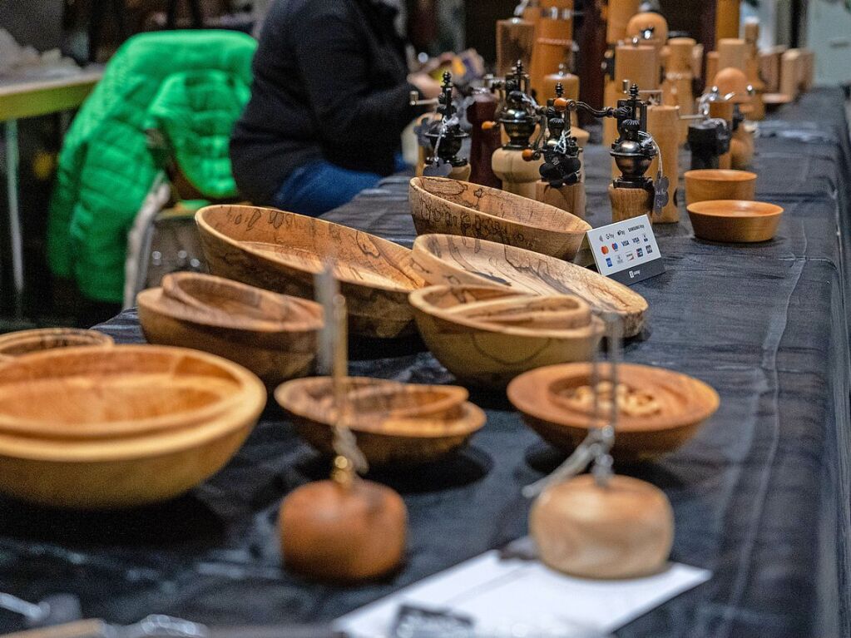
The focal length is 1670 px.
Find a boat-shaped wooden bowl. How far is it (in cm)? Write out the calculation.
Pixel: (522, 274)
Edges: (413, 247), (646, 306)
Apparent span = √((646 − 413)² + (306 − 247)²) = 240 px
Real span ≈ 27.8 cm
Distance = focal length × real span ÷ apparent span = 1670 × 27.8 ÷ 240 = 193.4 cm
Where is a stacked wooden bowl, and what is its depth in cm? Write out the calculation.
Pixel: (305, 257)
Edges: (195, 218), (406, 296)
Apparent span = √((406 − 195)² + (296 − 218)²) = 225 px
Real span ≈ 25.4 cm
Distance = focal length × real span ÷ apparent span = 1670 × 25.4 ÷ 225 = 188.5 cm
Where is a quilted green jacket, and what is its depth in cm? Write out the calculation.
Pixel: (121, 150)
Edges: (56, 273), (221, 31)
Apparent span = √((221 − 56)² + (273 − 31)²) = 293 px
Real span ≈ 68.2 cm
Distance = focal length × real span ÷ apparent span = 1670 × 68.2 ÷ 293 = 388.7 cm
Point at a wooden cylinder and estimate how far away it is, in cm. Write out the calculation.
Pixel: (669, 153)
Edges: (663, 106), (670, 223)
Apparent span = √((670 − 663)² + (223 − 106)²) = 117 px
Real span ≈ 17.6 cm
Distance = focal length × real span ÷ apparent span = 1670 × 17.6 ÷ 117 = 251.2 cm
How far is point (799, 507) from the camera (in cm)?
145.7
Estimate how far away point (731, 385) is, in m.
1.716
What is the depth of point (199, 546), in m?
1.416
